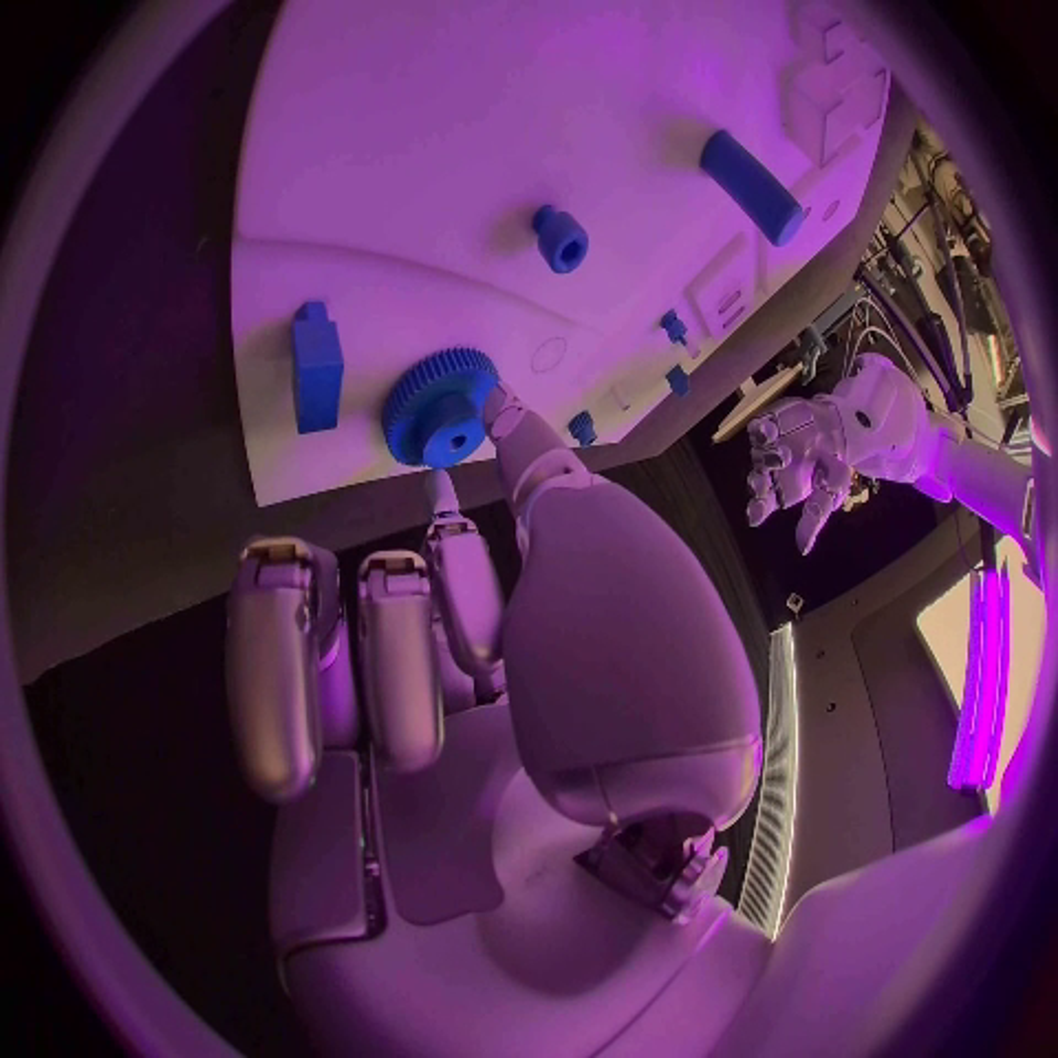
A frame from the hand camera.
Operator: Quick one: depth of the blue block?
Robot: Around 5.8 cm.
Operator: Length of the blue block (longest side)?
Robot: I'd put the blue block at 3.1 cm.
